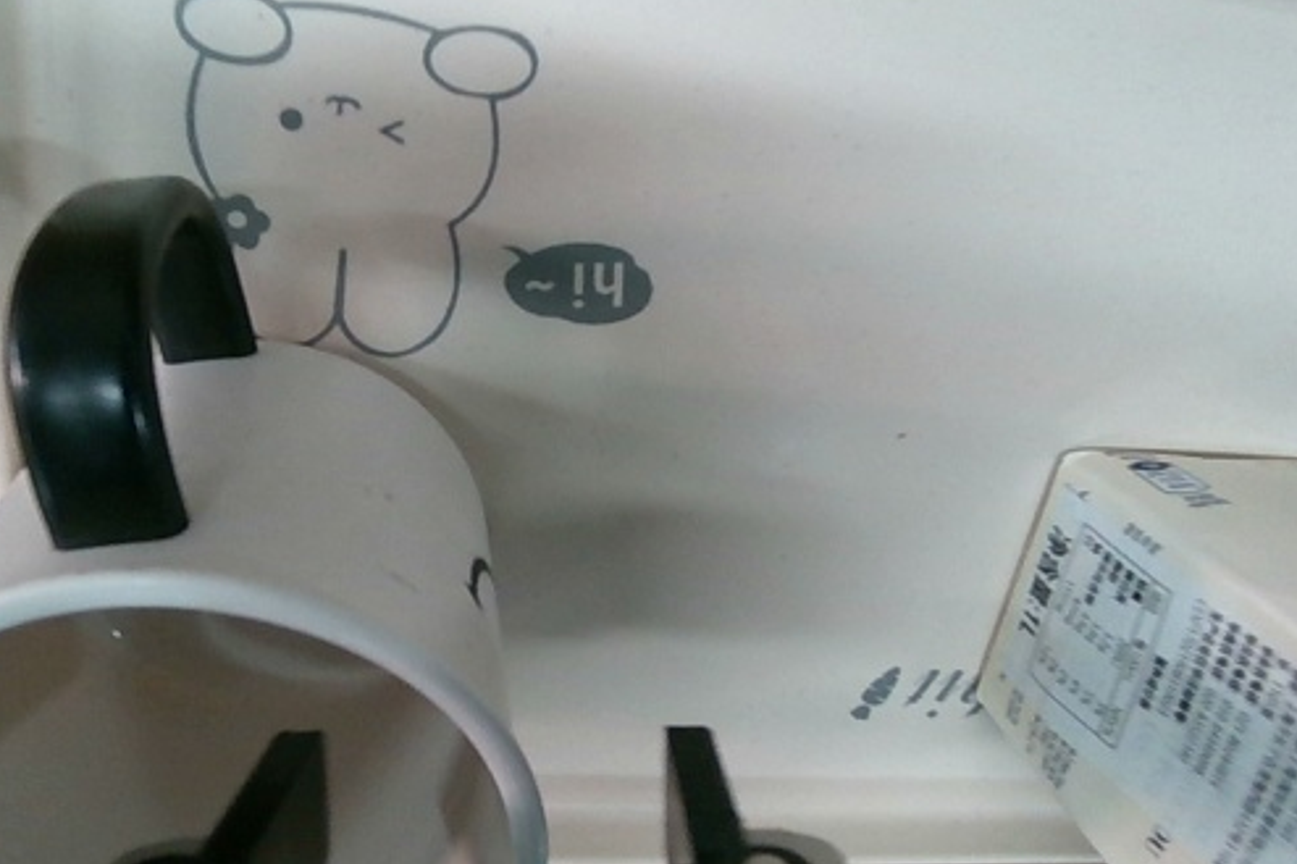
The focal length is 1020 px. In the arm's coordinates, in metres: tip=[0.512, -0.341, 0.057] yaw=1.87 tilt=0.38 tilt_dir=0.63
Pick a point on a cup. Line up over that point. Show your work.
Cup: pixel (232, 550)
Going straight down, the gripper lands at: (495, 782)
Offset right in the picture ≈ -0.030 m
Offset up in the picture ≈ 0.060 m
Picture right, in the arm's axes = (cos(yaw), sin(yaw)) = (cos(1.87), sin(1.87)) = (-0.295, 0.956)
Picture up, in the arm's axes = (-sin(yaw), cos(yaw)) = (-0.956, -0.295)
Move = offset right × picture right + offset up × picture up = -0.030 × (-0.295, 0.956) + 0.060 × (-0.956, -0.295) = (-0.049, -0.046) m
Target = tip + move = (0.512, -0.341) + (-0.049, -0.046) = (0.463, -0.387) m
Length of the move = √((-0.049)² + (-0.046)²) = 0.067 m
Already lined up (within 0.02 m)? 0.067 ≥ 0.02, so no
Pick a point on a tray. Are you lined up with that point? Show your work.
Tray: pixel (781, 190)
Going straight down, the gripper lands at: (495, 782)
Offset right in the picture ≈ 0.062 m
Offset up in the picture ≈ 0.078 m
Picture right, in the arm's axes = (cos(yaw), sin(yaw)) = (cos(1.87), sin(1.87)) = (-0.295, 0.956)
Picture up, in the arm's axes = (-sin(yaw), cos(yaw)) = (-0.956, -0.295)
Move = offset right × picture right + offset up × picture up = 0.062 × (-0.295, 0.956) + 0.078 × (-0.956, -0.295) = (-0.093, 0.036) m
Target = tip + move = (0.512, -0.341) + (-0.093, 0.036) = (0.419, -0.305) m
Length of the move = √((-0.093)² + 0.036²) = 0.100 m
Lined up (within 0.02 m)? 0.100 ≥ 0.02, so no
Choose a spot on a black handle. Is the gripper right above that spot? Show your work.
Black handle: pixel (127, 261)
Going straight down, the gripper lands at: (495, 782)
Offset right in the picture ≈ -0.039 m
Offset up in the picture ≈ 0.091 m
Picture right, in the arm's axes = (cos(yaw), sin(yaw)) = (cos(1.87), sin(1.87)) = (-0.295, 0.956)
Picture up, in the arm's axes = (-sin(yaw), cos(yaw)) = (-0.956, -0.295)
Move = offset right × picture right + offset up × picture up = -0.039 × (-0.295, 0.956) + 0.091 × (-0.956, -0.295) = (-0.075, -0.064) m
Target = tip + move = (0.512, -0.341) + (-0.075, -0.064) = (0.437, -0.405) m
Length of the move = √((-0.075)² + (-0.064)²) = 0.099 m
Lined up (within 0.02 m)? 0.099 ≥ 0.02, so no
